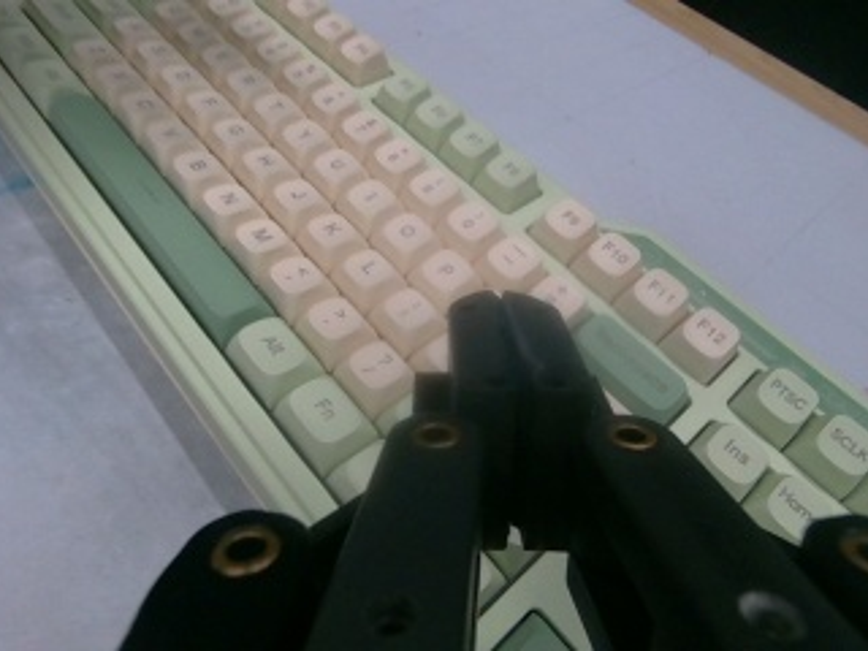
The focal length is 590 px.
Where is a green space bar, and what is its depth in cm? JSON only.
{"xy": [223, 302], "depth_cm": 16.2}
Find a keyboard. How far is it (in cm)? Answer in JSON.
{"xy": [288, 196], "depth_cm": 18.9}
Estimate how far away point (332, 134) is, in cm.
21.5
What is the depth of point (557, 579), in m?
0.137
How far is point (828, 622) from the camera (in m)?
0.047
